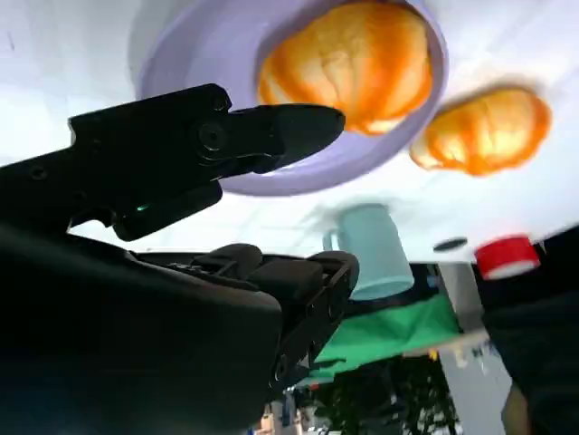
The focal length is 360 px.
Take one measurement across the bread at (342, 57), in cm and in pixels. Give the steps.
Physical size ≈ 8.7 cm
Edges: (286, 39), (430, 86)
Size in the image = sqrt((430 - 286)^2 + (86 - 39)^2) = 151 px
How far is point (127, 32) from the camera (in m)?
0.19
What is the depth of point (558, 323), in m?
0.79
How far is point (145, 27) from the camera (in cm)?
19.2
